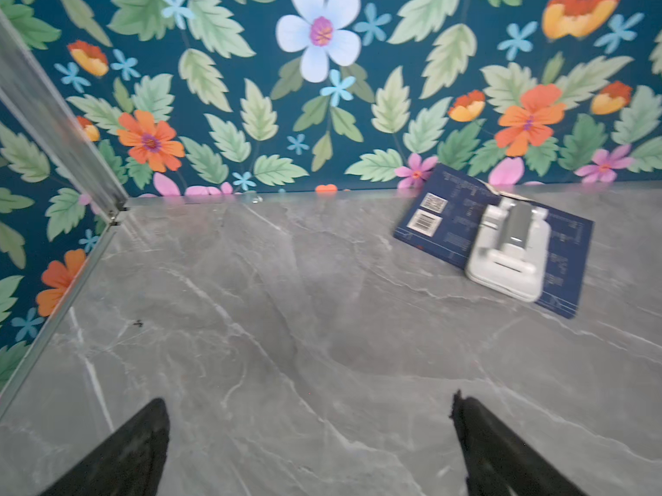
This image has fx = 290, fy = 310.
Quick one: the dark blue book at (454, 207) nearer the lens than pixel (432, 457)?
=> No
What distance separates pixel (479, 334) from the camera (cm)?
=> Roughly 28.3 centimetres.
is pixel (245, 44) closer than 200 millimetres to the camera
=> No
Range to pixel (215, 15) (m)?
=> Looks like 0.292 metres.
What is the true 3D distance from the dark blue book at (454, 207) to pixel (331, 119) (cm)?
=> Roughly 18.6 centimetres in a straight line.
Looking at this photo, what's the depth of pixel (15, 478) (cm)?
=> That's 22.3 centimetres.
